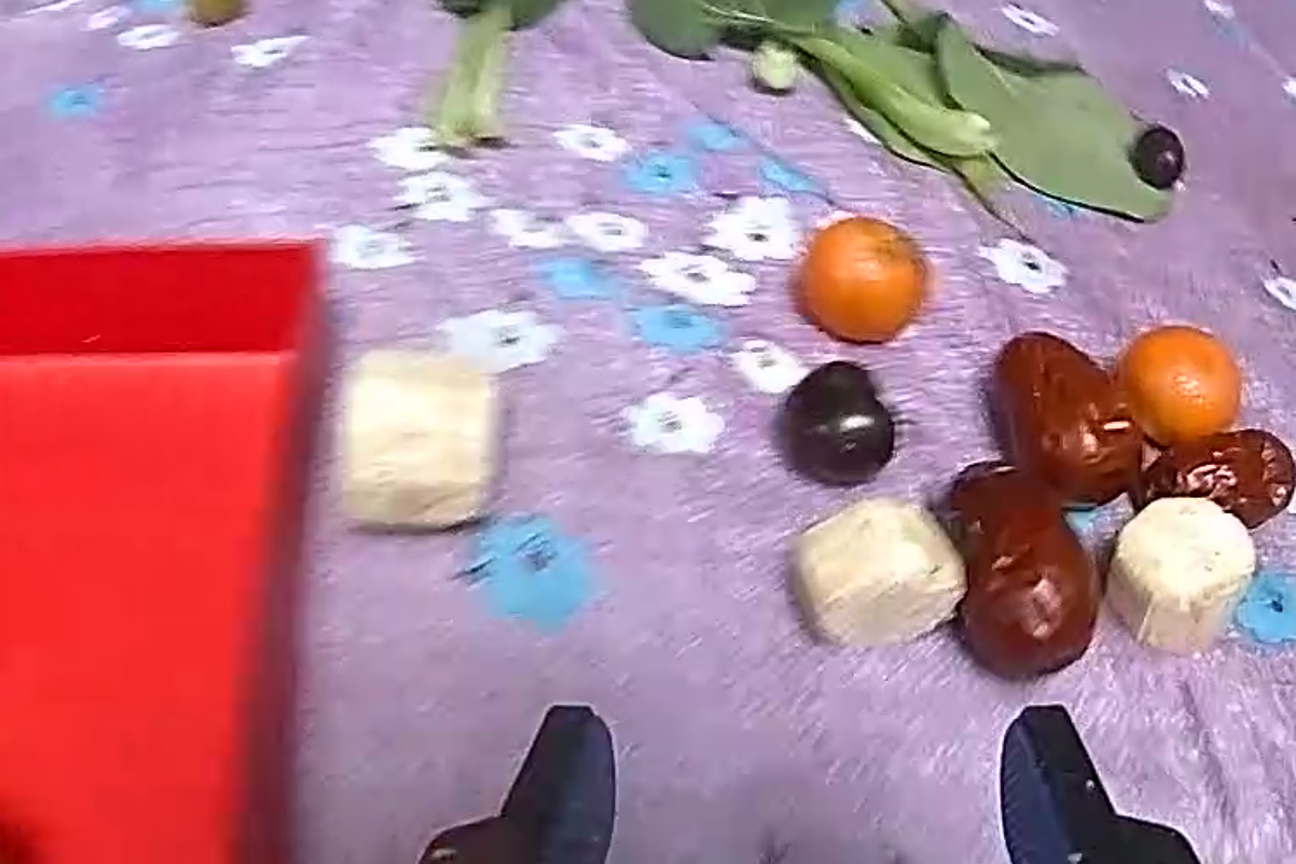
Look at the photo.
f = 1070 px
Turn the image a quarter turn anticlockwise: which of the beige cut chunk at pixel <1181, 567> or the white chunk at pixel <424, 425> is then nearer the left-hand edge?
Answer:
the white chunk
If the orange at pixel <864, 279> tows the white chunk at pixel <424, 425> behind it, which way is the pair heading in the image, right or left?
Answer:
right
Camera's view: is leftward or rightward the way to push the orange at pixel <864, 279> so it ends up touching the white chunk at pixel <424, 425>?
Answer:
leftward
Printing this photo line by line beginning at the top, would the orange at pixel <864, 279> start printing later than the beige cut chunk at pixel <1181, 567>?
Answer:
no
